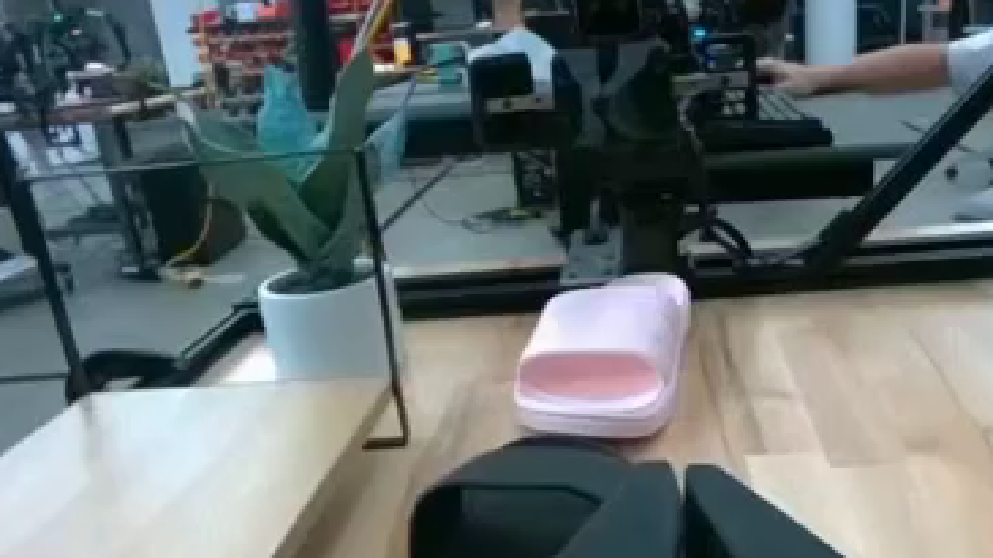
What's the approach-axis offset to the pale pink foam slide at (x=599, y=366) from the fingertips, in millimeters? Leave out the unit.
415
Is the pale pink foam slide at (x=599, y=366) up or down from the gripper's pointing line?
down
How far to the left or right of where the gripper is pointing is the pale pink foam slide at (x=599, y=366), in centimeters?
1.1 left
